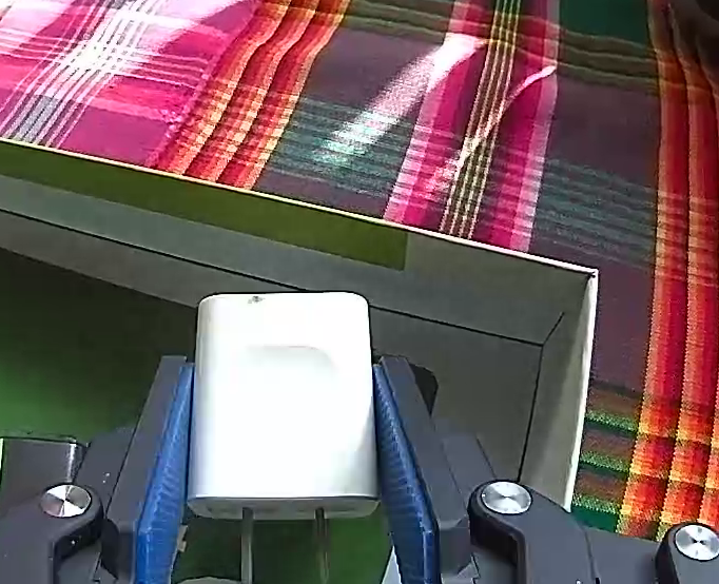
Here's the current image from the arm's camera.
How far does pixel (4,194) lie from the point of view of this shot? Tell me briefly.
15.4 cm from the camera.
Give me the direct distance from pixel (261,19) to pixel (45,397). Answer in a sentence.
It comes to 14.5 cm.
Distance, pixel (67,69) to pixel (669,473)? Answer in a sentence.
They're about 22.1 cm apart.
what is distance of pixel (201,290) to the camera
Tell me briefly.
Estimated at 15.4 cm.
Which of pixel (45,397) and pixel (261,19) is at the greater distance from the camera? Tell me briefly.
Pixel (261,19), I'd say.
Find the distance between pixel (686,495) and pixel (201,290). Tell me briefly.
12.8 cm or so.
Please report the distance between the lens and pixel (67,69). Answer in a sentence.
I'd say 19.9 cm.
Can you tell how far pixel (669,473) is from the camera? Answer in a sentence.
Its depth is about 13.8 cm.
